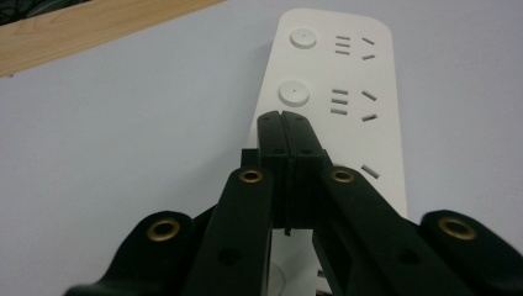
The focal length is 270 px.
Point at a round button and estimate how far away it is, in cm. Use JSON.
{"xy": [294, 94], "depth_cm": 12.9}
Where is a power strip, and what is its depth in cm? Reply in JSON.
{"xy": [364, 93], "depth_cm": 13.2}
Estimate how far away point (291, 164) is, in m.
0.080
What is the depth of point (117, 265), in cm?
5.1
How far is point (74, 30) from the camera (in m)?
0.232
